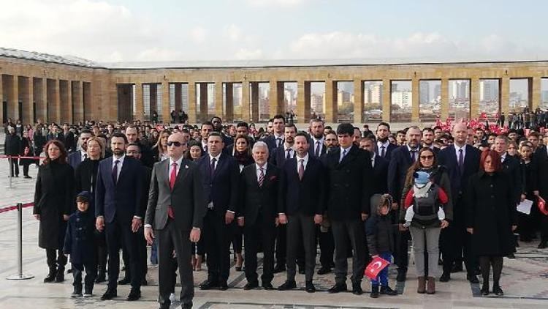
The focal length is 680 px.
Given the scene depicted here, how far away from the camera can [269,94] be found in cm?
5116

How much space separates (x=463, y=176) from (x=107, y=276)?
4.89 metres

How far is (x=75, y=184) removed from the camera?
28.3ft

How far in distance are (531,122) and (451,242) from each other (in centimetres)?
2927

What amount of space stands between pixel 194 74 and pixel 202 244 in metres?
43.2

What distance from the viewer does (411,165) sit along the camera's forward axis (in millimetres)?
8398

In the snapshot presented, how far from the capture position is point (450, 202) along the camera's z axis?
795 cm

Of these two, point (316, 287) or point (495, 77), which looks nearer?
point (316, 287)

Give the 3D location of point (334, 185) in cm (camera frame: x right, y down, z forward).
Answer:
(72, 37, 820)

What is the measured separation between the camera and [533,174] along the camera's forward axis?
1141 centimetres

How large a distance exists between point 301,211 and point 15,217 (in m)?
8.58

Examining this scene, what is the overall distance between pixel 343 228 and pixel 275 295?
1142 millimetres

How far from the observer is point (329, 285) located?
8.57 m

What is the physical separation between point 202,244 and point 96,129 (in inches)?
409

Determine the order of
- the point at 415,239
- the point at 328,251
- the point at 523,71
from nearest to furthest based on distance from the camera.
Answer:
the point at 415,239 < the point at 328,251 < the point at 523,71

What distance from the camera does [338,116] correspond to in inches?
2330

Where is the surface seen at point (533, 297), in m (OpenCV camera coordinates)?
(2.98, 1.64, 7.85)

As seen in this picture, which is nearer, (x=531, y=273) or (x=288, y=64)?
(x=531, y=273)

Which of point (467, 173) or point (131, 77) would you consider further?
point (131, 77)

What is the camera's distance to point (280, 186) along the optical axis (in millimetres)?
8383

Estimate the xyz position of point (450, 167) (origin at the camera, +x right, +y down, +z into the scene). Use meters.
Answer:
(2.31, 0.17, 8.93)

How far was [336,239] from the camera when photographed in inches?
326

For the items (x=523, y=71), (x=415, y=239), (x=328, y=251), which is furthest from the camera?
(x=523, y=71)
